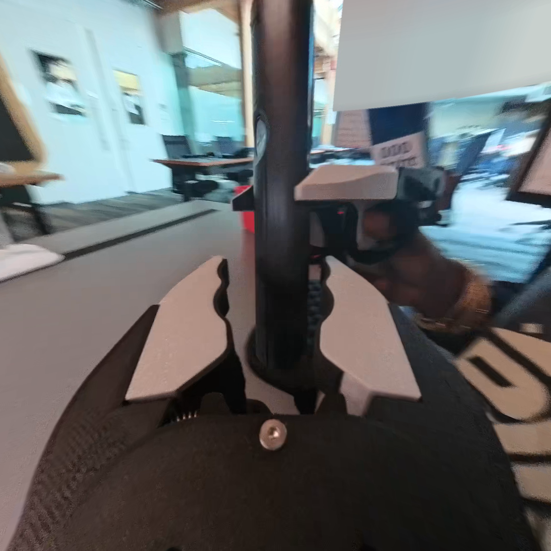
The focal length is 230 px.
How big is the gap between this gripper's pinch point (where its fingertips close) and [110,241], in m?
0.537

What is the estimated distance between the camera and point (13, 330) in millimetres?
273

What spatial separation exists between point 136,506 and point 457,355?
0.225 m

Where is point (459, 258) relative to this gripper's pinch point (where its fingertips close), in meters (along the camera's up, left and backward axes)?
(0.151, -1.735, -2.031)

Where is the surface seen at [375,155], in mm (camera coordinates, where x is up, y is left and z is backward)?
(106, -89, -205)

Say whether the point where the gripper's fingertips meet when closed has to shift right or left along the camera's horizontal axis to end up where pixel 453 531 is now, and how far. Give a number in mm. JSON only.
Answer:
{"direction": "right", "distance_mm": 30}

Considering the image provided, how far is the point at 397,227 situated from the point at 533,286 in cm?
12.4

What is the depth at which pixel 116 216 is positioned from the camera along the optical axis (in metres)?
3.236

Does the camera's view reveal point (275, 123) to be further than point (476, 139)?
No

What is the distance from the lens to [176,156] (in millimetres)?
2650

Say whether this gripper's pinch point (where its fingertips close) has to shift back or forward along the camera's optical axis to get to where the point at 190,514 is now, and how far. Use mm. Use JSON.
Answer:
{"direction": "back", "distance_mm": 104}

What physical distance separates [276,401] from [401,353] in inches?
6.38

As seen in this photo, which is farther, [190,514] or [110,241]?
[110,241]

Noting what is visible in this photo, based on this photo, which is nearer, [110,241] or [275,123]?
[275,123]

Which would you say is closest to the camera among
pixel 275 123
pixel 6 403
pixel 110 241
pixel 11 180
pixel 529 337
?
pixel 275 123

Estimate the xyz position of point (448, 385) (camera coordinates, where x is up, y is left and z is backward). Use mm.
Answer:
(-30, -47, -63)

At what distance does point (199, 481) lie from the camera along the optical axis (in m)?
0.043

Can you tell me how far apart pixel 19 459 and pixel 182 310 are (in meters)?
0.199

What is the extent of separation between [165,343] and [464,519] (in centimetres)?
7.9

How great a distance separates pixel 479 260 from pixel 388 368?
275.8 cm

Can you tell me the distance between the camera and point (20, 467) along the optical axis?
6.24 inches

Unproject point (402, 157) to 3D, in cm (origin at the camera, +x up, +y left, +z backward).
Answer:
(9.7, -10.4, -19.0)

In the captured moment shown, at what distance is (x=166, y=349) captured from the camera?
7.3 centimetres

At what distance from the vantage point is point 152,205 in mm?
3855

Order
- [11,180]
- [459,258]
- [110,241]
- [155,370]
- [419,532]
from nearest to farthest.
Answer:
[419,532], [155,370], [110,241], [11,180], [459,258]

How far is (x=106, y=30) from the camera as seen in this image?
3.701m

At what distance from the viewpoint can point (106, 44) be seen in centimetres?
374.5
